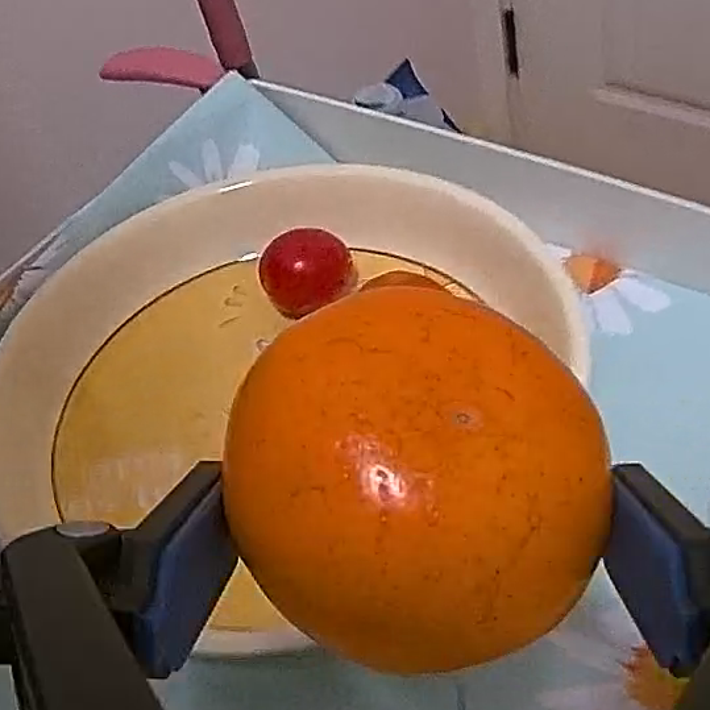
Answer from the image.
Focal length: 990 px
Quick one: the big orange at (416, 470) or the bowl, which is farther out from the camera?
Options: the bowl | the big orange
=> the bowl
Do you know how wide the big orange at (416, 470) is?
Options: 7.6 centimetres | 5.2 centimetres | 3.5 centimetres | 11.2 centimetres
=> 5.2 centimetres
